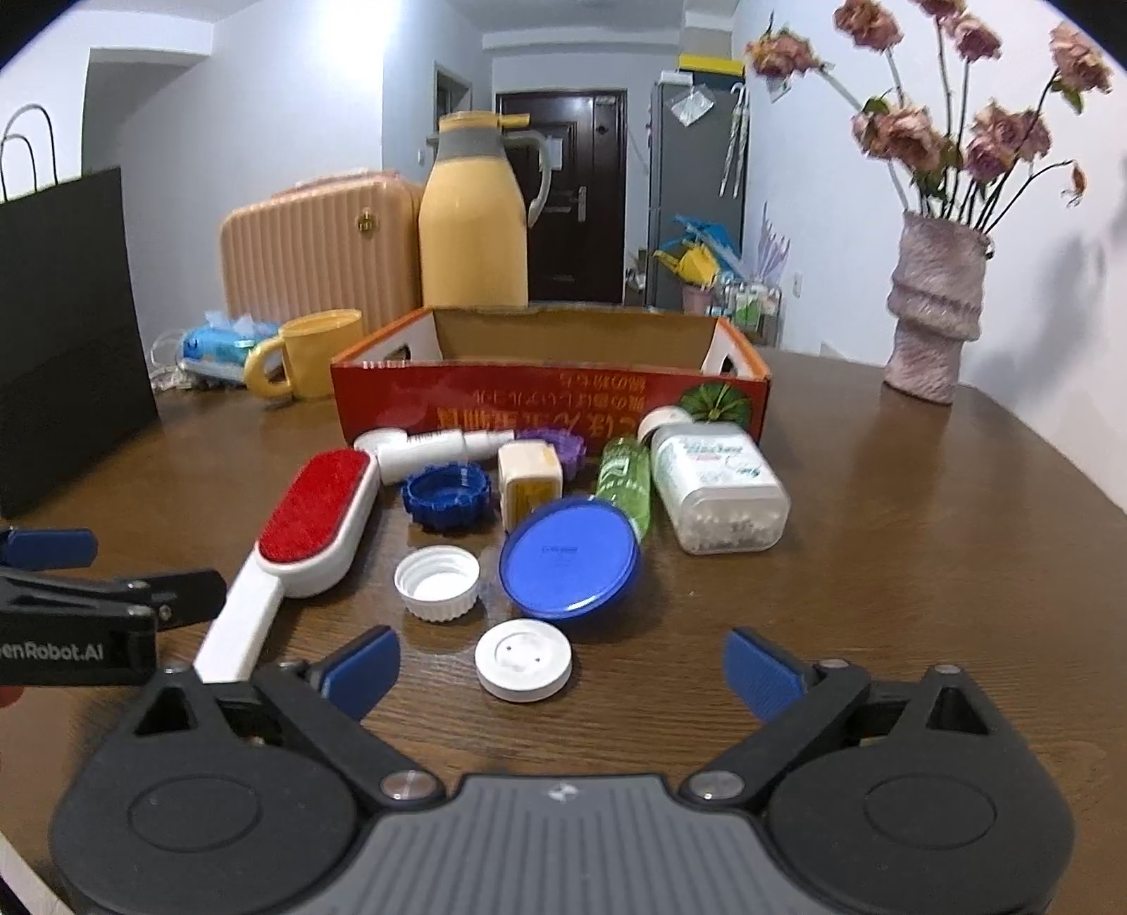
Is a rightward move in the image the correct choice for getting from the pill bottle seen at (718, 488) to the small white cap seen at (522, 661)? no
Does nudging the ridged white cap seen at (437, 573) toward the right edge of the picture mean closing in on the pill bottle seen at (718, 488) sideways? yes
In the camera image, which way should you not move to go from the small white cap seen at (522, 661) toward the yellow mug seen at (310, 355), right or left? right
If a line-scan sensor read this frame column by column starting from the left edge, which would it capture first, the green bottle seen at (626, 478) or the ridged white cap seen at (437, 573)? the ridged white cap
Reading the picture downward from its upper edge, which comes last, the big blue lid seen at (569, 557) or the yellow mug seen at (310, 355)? the big blue lid
